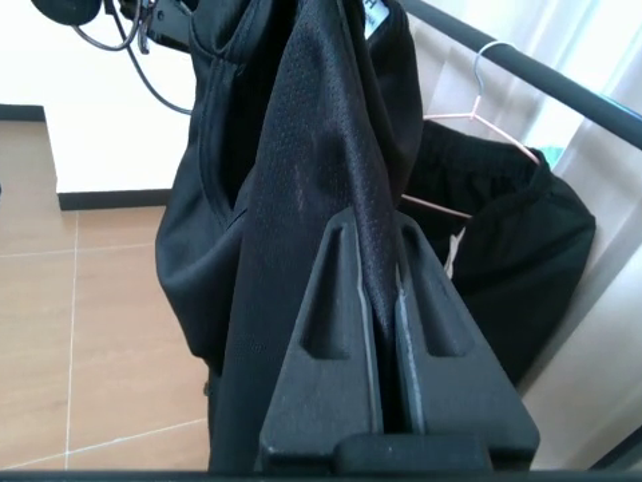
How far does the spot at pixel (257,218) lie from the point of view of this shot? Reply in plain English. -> The camera sees the spot at pixel (257,218) at a depth of 158 mm.
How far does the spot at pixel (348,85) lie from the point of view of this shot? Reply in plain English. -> The camera sees the spot at pixel (348,85) at a depth of 131 mm.
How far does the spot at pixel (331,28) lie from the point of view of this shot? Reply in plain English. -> The camera sees the spot at pixel (331,28) at a depth of 138 mm.
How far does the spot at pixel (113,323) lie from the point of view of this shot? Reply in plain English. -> The camera sees the spot at pixel (113,323) at a depth of 1484 mm.
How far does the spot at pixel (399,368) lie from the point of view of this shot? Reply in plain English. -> The camera sees the spot at pixel (399,368) at a depth of 88 mm.
